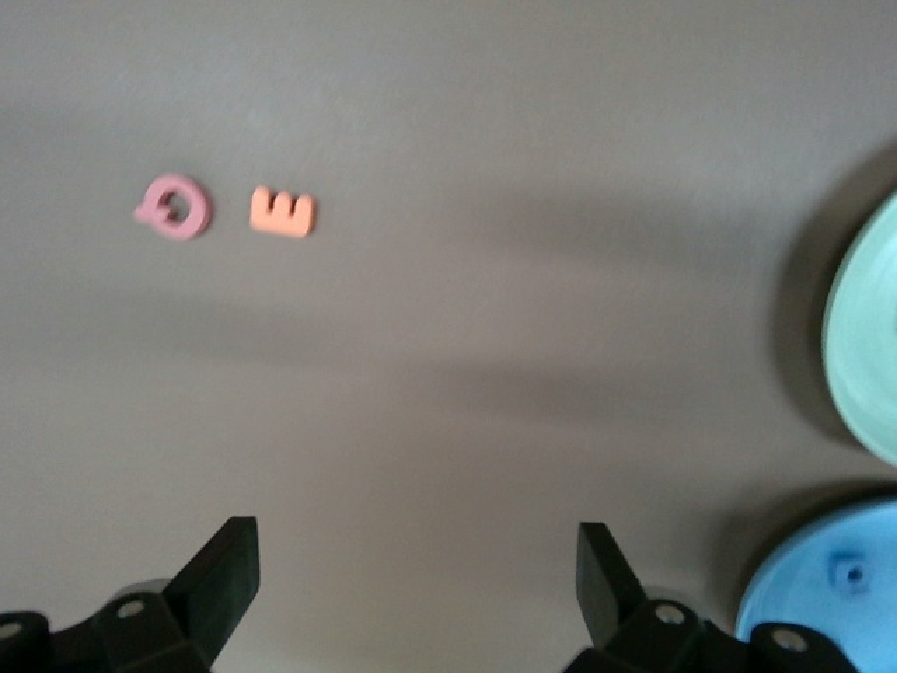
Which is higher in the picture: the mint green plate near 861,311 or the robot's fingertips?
the mint green plate near 861,311
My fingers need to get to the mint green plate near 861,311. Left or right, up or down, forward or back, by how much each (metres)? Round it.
0.24 meters to the right; 0.07 meters up; 0.15 meters forward
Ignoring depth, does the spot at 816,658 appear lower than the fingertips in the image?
yes
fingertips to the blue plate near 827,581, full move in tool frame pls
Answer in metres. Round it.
0.26 meters to the right; 0.11 meters down; 0.19 meters forward
